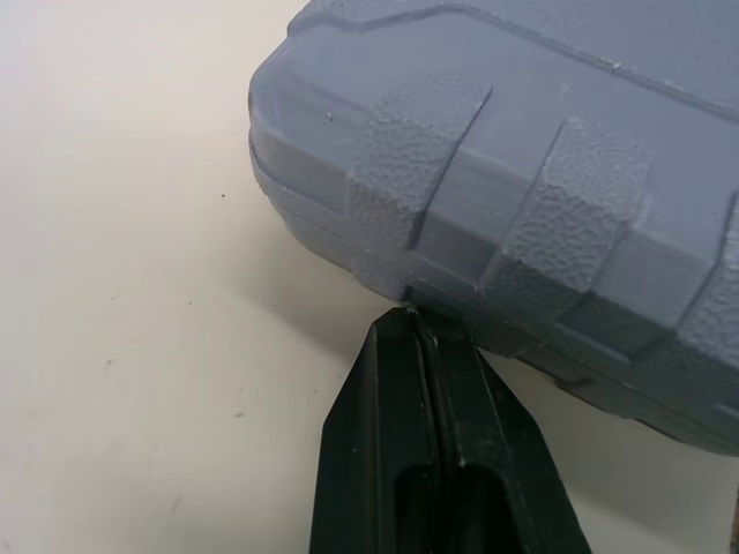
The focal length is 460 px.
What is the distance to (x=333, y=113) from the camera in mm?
62

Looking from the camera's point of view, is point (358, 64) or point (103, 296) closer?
point (358, 64)

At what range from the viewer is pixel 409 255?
6.8cm

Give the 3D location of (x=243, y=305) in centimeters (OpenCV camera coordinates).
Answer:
(-2.8, 0.5, 9.7)

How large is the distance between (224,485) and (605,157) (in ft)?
0.273

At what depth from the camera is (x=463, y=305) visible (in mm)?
72

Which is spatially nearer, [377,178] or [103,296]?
[377,178]

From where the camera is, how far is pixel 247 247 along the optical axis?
0.101m

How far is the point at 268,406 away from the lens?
9.0cm

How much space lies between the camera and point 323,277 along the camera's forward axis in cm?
9.9

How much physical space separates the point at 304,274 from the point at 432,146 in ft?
0.163

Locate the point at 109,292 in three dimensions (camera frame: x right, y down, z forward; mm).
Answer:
(-57, 3, 96)

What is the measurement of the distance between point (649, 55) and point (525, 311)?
41 millimetres

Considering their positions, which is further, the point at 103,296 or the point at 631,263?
the point at 103,296

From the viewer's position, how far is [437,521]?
58 mm

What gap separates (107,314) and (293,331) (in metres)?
0.040

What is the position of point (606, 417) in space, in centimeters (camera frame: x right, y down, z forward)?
(4.3, 2.5, 8.4)

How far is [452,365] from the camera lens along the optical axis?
0.221 feet

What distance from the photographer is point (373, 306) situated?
0.318ft
